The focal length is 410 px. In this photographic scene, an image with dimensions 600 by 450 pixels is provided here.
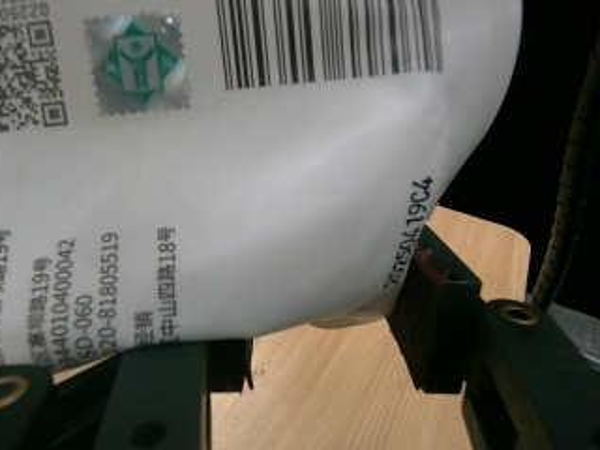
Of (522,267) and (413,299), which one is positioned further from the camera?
(522,267)

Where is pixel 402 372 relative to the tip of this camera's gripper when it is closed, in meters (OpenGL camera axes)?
(0.051, -0.072, -0.108)

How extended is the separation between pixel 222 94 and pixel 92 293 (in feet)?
0.118

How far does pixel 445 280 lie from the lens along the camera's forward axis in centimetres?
7.3

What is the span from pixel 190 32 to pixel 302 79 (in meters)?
0.018

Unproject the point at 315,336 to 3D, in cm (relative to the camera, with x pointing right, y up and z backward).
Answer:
(0.9, -6.5, -23.7)

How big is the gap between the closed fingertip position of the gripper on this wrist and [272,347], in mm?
130

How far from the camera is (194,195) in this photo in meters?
0.061

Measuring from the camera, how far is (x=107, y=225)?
0.060 m

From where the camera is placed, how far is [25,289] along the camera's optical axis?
2.29 inches

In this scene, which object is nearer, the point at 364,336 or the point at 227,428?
the point at 227,428

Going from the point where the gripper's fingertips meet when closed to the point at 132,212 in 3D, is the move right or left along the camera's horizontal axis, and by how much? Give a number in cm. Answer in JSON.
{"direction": "left", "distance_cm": 2.9}

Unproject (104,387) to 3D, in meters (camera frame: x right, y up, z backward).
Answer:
(-0.031, -0.026, -0.062)

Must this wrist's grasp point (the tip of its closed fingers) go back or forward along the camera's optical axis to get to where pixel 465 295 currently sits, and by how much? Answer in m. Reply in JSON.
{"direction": "back", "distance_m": 0.041}

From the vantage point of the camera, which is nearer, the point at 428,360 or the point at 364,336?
the point at 428,360

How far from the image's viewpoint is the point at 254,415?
192mm

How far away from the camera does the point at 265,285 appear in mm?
64

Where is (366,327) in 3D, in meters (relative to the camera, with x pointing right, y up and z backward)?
(0.040, -0.062, -0.247)

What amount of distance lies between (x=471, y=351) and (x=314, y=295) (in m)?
0.032

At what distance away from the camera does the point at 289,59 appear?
0.062m

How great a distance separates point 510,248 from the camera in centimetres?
33.4

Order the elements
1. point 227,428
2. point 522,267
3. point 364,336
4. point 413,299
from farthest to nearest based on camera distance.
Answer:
1. point 522,267
2. point 364,336
3. point 227,428
4. point 413,299

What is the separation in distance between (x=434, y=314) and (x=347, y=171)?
31mm

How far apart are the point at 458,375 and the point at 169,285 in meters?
0.057

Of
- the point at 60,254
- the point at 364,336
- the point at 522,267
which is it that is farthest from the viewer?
the point at 522,267

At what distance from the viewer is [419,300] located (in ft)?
0.260
